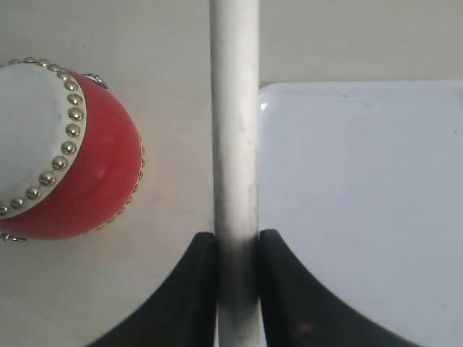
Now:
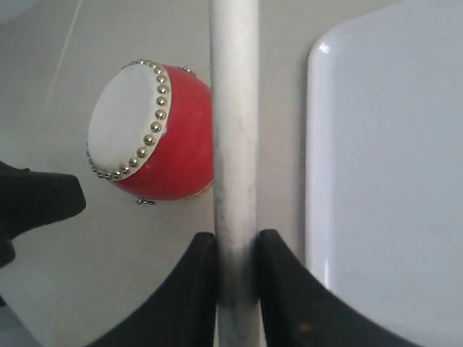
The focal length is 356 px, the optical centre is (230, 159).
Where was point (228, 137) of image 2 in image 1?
moved
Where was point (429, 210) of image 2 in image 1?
[340, 285]
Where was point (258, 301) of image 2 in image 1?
on the gripper
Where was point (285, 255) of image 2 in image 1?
on the gripper
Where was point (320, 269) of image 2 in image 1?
hidden
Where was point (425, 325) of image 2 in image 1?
out of view
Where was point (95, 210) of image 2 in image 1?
out of view
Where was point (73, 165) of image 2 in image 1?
out of view
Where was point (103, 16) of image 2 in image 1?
out of view
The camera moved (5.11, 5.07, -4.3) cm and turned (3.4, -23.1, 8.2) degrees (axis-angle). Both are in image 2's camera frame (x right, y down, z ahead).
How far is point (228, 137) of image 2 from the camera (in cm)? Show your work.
In image 1: it moved, so can't triangulate
Depth by eye ≈ 9.7 cm
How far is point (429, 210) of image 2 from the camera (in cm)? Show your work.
In image 1: (340, 285)
Lens distortion: small
With the camera's turn undone = (340, 285) rotated by (-3.4, 23.1, -8.2) degrees = (564, 313)
Disparity in x = 564 - 429 = 135 px
Pixels from centre = 564 - 230 = 334 px
Depth = (focal length * move right - pixels from centre * move ahead) / disparity = (356 * 5.11 - 334 * (-4.3)) / 135 = (1819.16 - (-1436.2)) / 135 = 3255.36 / 135 = 24.1 cm
